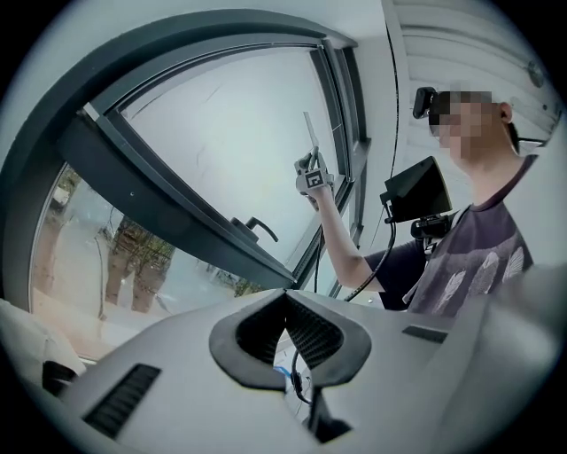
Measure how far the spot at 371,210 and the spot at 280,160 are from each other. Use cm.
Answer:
My estimate is 203.7cm.
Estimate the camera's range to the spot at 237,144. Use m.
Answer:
That's 0.304m.
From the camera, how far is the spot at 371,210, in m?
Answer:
I'd say 1.905m.
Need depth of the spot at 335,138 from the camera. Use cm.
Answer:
67.2cm, roughly.
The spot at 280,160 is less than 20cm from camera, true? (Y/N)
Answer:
N.
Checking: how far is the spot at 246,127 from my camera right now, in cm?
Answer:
Maybe 30.4cm.
